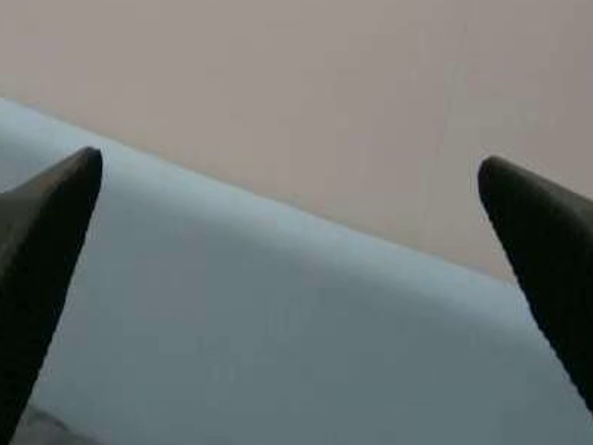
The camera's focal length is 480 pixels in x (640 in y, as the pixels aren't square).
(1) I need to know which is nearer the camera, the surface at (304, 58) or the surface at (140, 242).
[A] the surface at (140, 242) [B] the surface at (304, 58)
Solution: A
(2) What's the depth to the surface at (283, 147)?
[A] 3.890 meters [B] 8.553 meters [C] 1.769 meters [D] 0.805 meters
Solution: D
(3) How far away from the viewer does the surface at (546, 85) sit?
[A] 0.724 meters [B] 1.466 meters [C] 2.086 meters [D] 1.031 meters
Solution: A
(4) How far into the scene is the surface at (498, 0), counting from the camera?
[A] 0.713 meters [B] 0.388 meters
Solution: A
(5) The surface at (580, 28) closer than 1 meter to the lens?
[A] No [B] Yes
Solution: B
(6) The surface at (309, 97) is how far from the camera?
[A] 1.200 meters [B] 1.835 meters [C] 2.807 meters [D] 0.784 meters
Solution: D
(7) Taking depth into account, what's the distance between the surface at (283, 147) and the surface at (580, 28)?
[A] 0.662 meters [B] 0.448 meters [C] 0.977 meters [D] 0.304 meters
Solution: B
